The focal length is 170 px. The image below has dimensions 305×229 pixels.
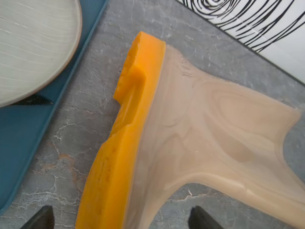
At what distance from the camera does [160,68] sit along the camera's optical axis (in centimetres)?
16.4

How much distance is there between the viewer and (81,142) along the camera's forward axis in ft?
0.557

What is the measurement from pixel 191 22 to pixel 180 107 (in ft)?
0.641

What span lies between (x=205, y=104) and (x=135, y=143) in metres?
0.119

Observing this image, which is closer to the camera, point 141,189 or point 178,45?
point 141,189

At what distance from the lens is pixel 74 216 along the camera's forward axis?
15.0cm

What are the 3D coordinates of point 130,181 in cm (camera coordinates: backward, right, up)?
(-9.9, -1.3, -3.7)

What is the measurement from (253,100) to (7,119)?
0.952 feet

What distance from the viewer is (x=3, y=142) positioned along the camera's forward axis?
135 mm

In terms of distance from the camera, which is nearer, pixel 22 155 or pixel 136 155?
pixel 136 155

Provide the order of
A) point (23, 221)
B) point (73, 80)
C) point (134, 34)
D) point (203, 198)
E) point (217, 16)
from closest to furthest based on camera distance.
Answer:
1. point (23, 221)
2. point (73, 80)
3. point (203, 198)
4. point (134, 34)
5. point (217, 16)

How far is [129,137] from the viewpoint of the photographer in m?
0.112

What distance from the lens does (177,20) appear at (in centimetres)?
28.9

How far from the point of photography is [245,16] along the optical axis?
34.7 cm

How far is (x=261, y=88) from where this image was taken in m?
0.333

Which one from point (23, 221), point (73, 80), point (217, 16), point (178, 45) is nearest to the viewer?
point (23, 221)

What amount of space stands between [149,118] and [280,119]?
230 millimetres

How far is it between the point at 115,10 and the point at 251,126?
0.776 feet

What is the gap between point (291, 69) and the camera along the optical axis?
414 millimetres

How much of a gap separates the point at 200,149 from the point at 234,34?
291 millimetres

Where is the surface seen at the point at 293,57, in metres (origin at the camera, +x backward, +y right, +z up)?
(-0.394, 0.273, 0.107)

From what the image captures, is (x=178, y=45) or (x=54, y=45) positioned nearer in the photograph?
(x=54, y=45)

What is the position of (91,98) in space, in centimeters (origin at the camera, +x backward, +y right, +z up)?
(-18.7, -7.1, 1.7)
